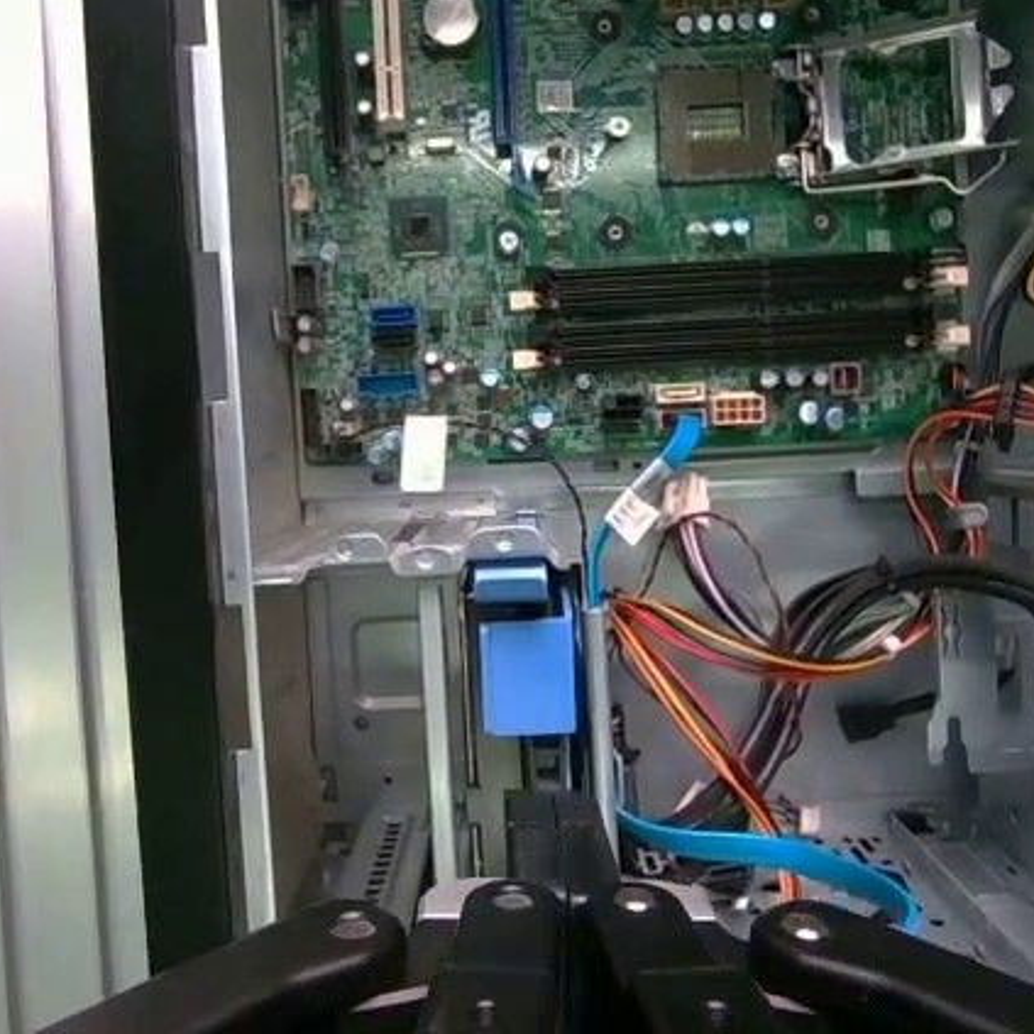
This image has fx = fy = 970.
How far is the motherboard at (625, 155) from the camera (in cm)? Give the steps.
Real size ≈ 23.6 cm
Edge pixels: (286, 166), (956, 145)
Size in pixels = sqrt((956 - 286)^2 + (166 - 145)^2) = 670 px
Depth = focal length * real size / size in pixels = 970 * 23.6 / 670 = 34.2 cm
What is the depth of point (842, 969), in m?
0.10
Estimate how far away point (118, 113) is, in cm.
20.0
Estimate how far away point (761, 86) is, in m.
0.35
